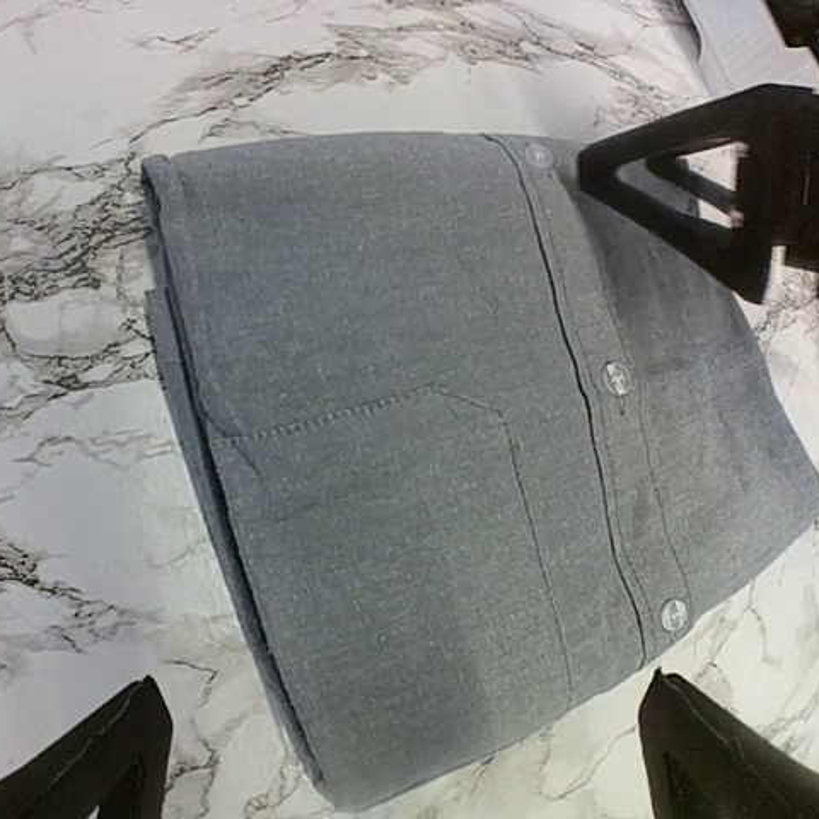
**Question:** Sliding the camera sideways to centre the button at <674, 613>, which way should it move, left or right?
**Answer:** Right

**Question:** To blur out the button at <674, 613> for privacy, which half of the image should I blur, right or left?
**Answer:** Right

